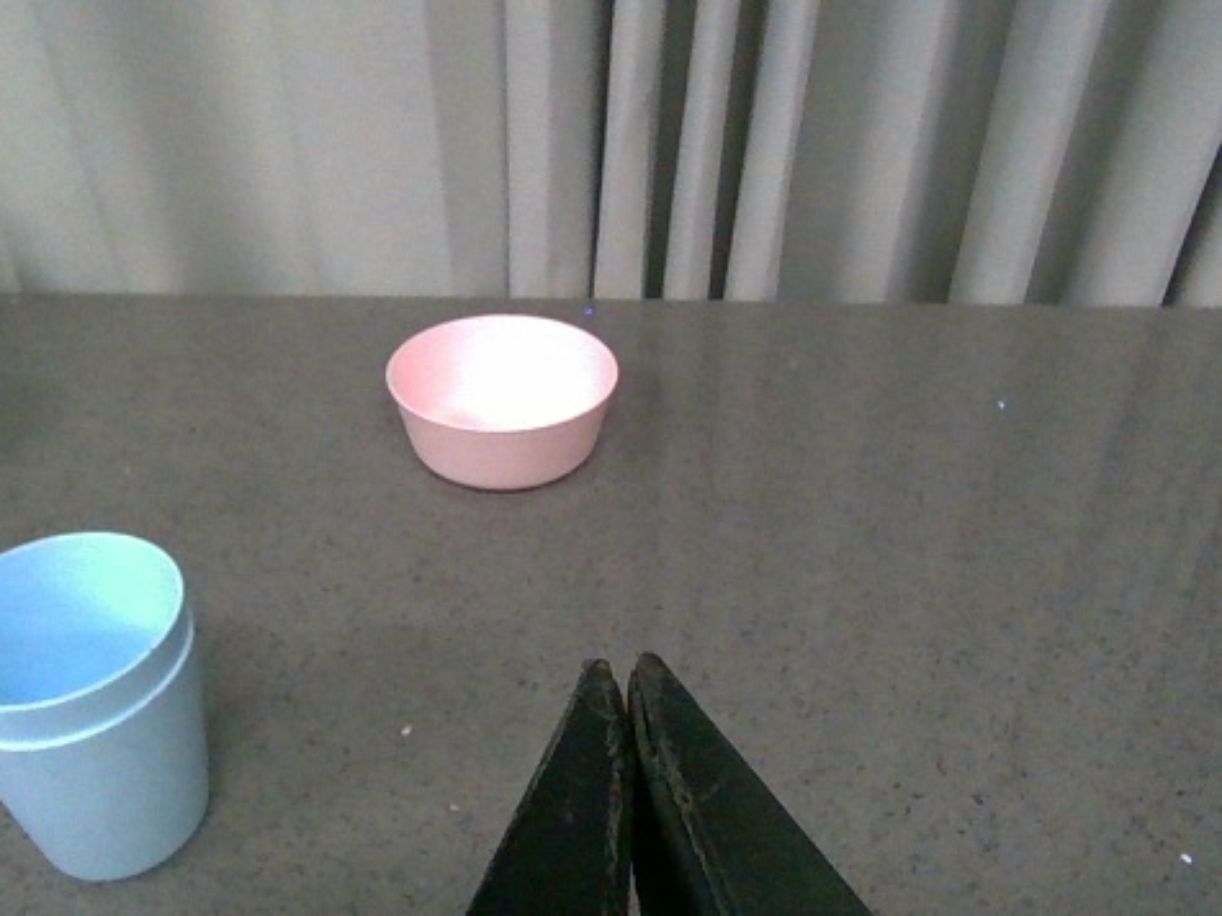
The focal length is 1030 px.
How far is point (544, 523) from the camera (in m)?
0.503
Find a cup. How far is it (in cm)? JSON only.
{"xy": [55, 654], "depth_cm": 34.9}
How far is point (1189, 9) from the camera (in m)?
0.595
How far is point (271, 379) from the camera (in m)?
0.627
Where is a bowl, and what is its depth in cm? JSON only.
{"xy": [500, 392], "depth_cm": 59.3}
